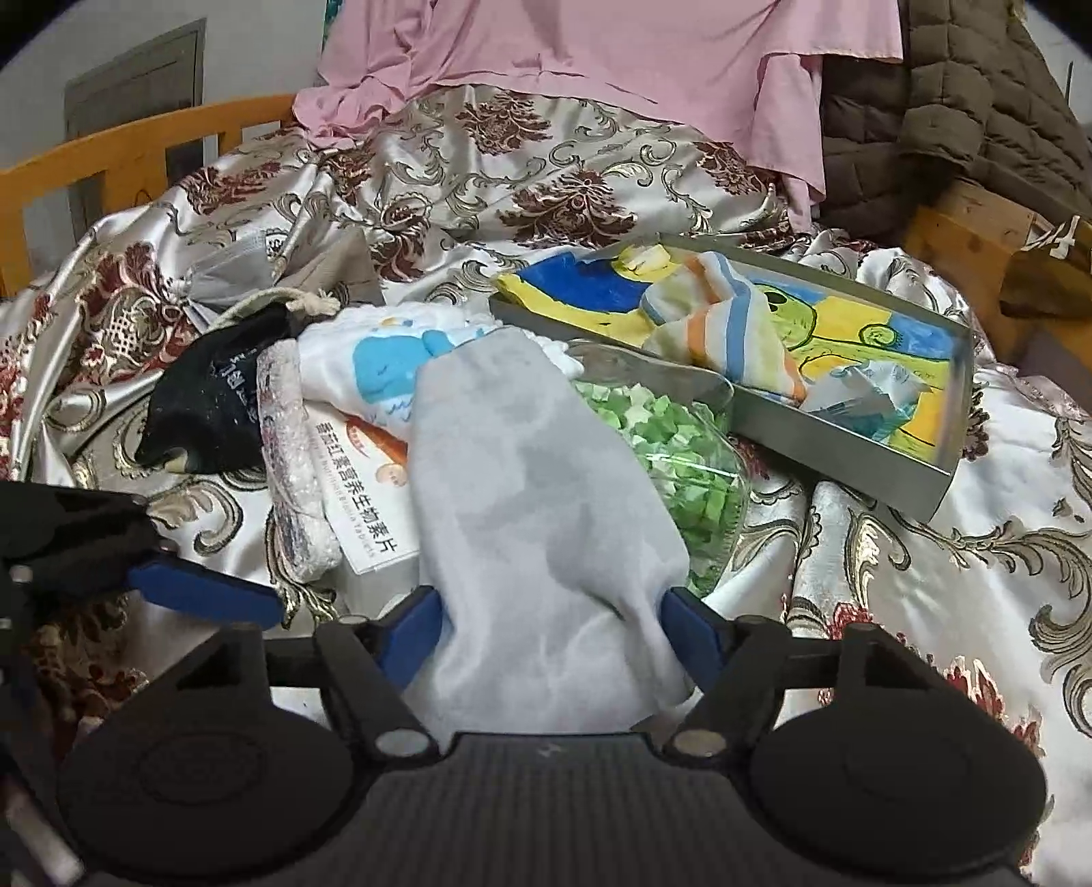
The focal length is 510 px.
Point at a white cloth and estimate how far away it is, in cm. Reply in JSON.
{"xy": [551, 546], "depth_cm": 14.8}
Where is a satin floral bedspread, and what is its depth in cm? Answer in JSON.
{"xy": [468, 186], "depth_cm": 55.9}
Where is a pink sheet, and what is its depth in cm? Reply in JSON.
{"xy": [734, 69], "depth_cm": 74.1}
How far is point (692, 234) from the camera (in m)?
0.572
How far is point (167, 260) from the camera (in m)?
0.314
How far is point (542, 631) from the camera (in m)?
0.133
